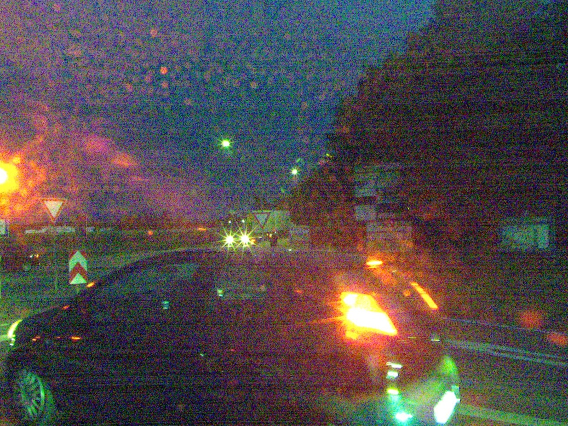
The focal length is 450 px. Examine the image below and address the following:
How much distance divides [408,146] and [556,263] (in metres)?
9.41

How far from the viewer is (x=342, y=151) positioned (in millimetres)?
27590

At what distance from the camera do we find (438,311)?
333 centimetres

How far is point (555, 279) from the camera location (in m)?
16.9

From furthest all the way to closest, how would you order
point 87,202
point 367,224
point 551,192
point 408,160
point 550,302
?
point 367,224 → point 408,160 → point 551,192 → point 87,202 → point 550,302

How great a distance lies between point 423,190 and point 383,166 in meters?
4.86

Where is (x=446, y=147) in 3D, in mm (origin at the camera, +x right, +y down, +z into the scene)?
(8109, -3125, 23659)

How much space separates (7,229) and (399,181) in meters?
19.7

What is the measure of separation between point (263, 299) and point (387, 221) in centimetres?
2373

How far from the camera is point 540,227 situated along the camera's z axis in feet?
66.6

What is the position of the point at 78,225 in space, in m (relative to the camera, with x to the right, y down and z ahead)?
(-19.17, 1.09, 40.76)

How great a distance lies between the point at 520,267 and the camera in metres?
19.5

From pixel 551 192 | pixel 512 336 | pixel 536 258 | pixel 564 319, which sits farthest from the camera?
pixel 536 258

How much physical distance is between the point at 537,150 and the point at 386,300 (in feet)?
79.9

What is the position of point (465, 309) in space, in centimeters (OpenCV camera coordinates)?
(395, 203, 1009)

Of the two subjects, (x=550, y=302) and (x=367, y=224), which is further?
(x=367, y=224)

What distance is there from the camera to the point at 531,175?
19.3 m

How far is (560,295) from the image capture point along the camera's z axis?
12.5 metres

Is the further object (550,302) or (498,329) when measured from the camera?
(550,302)

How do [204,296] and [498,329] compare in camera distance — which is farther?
[498,329]

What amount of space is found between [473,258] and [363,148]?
10.6 metres

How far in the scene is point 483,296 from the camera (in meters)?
12.5

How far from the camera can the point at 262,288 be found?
2758 mm
